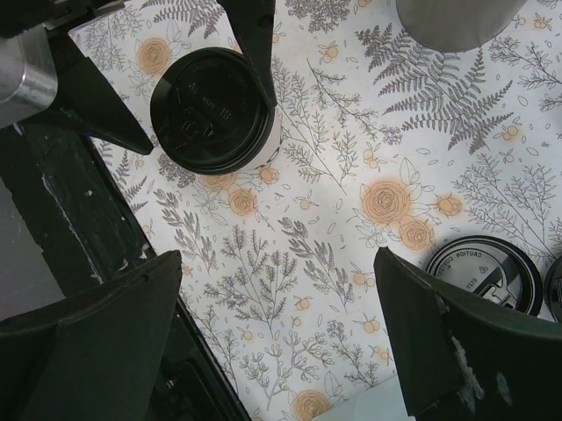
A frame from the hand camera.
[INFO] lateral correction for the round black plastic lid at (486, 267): right
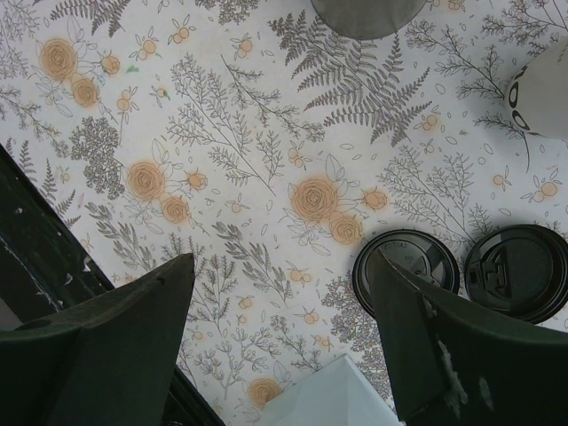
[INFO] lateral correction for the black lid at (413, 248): right
